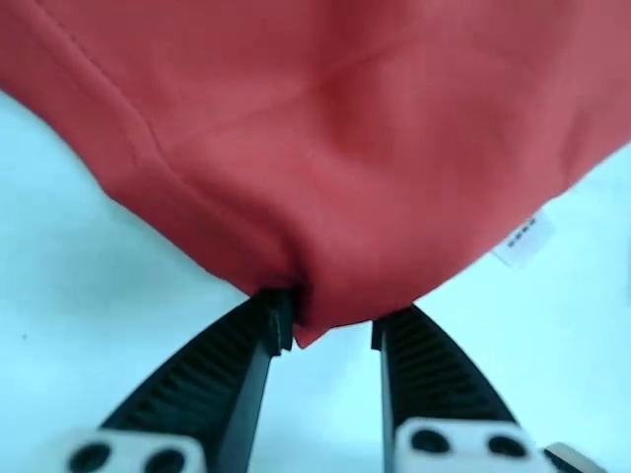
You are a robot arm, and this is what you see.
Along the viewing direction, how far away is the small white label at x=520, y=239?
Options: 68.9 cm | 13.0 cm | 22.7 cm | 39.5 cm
13.0 cm
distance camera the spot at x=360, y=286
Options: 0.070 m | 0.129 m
0.129 m
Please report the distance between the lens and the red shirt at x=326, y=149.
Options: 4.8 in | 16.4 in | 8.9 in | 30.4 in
4.8 in
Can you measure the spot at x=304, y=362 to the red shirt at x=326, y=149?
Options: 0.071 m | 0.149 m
0.071 m
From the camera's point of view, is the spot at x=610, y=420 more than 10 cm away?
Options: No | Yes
Yes
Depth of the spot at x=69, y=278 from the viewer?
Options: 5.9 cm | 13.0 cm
13.0 cm
